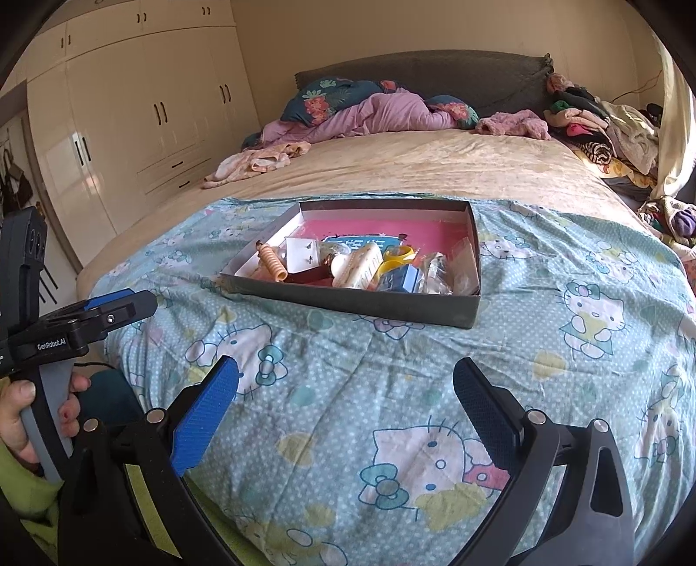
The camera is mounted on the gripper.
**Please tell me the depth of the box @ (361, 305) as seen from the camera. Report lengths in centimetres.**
26.0 cm.

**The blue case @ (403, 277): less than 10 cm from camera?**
Nope.

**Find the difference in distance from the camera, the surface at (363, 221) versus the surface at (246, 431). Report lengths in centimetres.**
24.4 cm.

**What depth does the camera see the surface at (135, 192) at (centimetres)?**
159.2 cm.

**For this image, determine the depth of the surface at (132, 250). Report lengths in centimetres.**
65.0 cm.

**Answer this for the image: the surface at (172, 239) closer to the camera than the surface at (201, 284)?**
Nope.

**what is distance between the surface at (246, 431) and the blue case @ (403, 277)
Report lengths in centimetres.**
19.9 cm.

